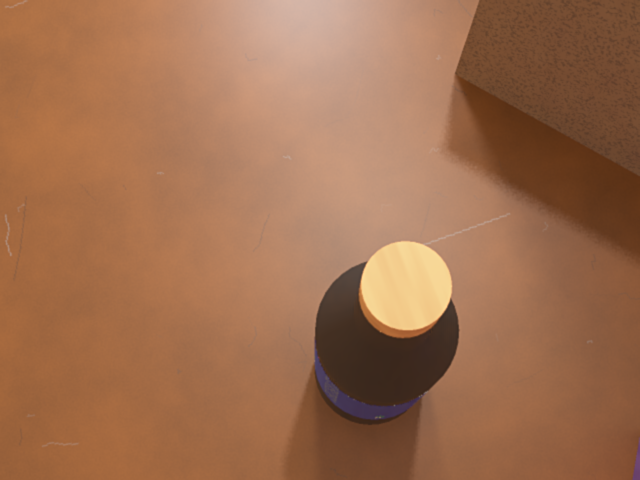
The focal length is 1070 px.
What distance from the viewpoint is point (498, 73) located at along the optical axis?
0.589m

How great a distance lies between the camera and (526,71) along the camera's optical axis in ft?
1.866

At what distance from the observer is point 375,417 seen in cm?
52.0

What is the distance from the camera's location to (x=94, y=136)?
24.00 inches

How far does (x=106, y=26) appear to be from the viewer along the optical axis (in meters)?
0.626

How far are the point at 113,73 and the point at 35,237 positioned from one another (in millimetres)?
105

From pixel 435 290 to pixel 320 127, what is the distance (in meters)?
0.272

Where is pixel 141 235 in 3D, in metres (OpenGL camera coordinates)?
(-0.099, 0.003, -0.596)

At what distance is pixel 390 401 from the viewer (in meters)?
0.438

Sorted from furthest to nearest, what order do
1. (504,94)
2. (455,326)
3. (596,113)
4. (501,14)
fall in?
(504,94) > (596,113) > (501,14) > (455,326)

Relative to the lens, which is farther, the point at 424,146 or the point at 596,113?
the point at 424,146

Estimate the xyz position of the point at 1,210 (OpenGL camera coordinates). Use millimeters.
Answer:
(-178, 16, -599)

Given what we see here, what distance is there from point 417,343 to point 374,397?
2.11 inches

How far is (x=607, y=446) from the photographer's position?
1.872 ft

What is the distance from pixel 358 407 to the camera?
485mm

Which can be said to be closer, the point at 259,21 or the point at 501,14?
the point at 501,14

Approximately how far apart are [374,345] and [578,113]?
0.243 metres
